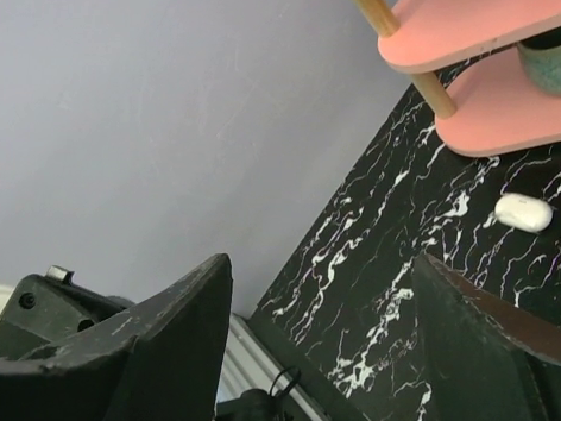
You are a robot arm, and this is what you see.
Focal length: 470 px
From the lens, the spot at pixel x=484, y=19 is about 0.469 metres away.
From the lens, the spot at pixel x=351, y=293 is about 0.664 metres away.
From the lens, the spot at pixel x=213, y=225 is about 0.763 metres away.
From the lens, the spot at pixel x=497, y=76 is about 0.636 metres away.
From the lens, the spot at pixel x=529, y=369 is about 0.062 metres away.
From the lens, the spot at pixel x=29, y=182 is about 0.623 metres away.
